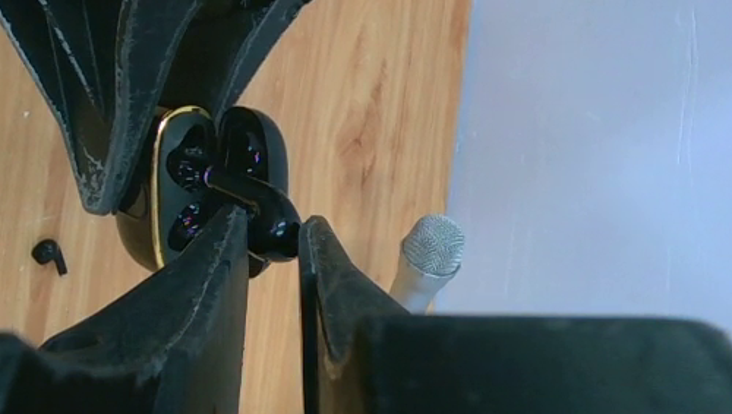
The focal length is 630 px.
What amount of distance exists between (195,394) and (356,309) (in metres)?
0.025

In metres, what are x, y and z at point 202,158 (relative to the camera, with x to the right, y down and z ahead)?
(-0.047, -0.014, 0.178)

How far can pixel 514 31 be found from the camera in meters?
0.697

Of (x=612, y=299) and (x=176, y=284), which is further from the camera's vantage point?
(x=612, y=299)

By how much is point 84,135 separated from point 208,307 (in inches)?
4.45

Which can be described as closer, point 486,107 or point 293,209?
point 293,209

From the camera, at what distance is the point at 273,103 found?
542 mm

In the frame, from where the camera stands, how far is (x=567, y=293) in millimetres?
637

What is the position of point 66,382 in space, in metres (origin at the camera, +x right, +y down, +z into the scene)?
(-0.020, 0.012, 0.040)

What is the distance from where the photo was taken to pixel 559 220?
0.647 meters

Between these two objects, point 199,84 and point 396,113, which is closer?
point 199,84

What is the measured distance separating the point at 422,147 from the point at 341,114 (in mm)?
124

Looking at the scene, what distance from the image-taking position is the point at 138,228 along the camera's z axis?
0.181 metres

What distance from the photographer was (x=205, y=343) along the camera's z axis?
0.258 feet

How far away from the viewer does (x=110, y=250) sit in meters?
0.450

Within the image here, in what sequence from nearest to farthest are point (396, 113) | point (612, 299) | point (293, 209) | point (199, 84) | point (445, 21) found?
point (293, 209), point (199, 84), point (612, 299), point (396, 113), point (445, 21)

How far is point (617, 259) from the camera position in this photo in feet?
1.992

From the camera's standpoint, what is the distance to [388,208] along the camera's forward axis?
26.19 inches

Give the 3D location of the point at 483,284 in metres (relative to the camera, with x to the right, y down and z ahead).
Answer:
(0.123, 0.081, 0.698)

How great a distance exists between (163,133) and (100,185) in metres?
0.026

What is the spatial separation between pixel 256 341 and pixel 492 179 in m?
0.311

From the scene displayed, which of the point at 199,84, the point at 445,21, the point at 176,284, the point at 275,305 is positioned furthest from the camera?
the point at 445,21

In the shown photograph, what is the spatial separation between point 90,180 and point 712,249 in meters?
0.526
